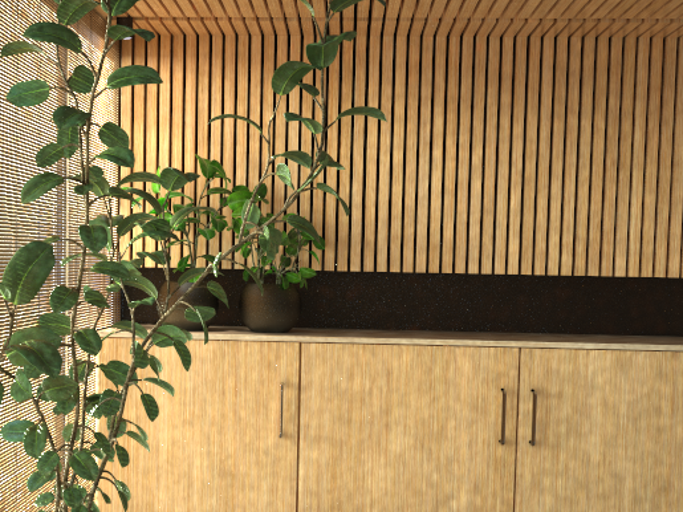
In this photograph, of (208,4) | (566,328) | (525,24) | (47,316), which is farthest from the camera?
(566,328)

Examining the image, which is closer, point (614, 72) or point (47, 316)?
point (47, 316)

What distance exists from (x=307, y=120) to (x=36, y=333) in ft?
4.22

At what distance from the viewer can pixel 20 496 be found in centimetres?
511

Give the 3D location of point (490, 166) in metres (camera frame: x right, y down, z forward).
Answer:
(0.90, -0.54, 7.30)

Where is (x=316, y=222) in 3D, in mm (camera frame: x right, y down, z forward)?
(-158, -205, 7296)

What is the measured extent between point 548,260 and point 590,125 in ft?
2.77

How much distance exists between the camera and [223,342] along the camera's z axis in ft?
22.0

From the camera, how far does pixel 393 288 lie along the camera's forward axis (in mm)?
7498

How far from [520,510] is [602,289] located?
1589mm

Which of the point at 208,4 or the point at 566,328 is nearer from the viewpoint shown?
the point at 208,4

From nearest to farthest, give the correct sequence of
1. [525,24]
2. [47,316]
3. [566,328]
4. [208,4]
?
1. [47,316]
2. [208,4]
3. [525,24]
4. [566,328]

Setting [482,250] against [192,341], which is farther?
[482,250]

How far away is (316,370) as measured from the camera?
6689 millimetres

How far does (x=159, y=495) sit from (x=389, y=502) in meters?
1.33

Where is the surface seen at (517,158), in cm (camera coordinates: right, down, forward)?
(106, -58, 730)

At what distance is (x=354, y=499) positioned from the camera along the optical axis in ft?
21.9

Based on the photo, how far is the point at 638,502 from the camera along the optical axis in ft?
21.9

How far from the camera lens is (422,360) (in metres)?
6.69

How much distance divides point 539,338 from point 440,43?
1.88 m

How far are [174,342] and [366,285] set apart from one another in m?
2.84

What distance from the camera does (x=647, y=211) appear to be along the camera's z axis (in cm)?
729

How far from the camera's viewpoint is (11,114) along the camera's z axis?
495 centimetres
